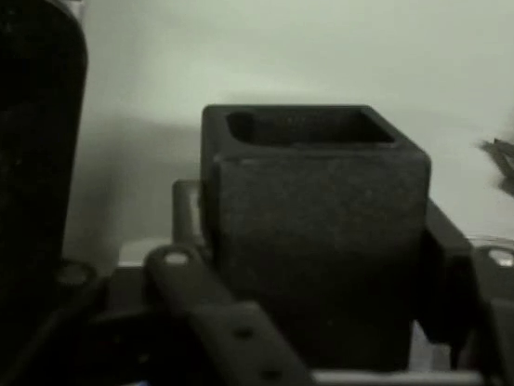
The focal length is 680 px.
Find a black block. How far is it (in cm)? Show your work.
Location: (313, 170)
Opposite edges: (209, 238), (421, 238)
Apparent size = 421 − 209 = 212 px
Actual size ≈ 4.4 cm
Depth = focal length × actual size / apparent size = 680 × 4.4 / 212 = 14.1 cm
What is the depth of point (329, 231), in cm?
13.8
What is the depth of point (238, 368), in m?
0.088
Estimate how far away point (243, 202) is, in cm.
13.6
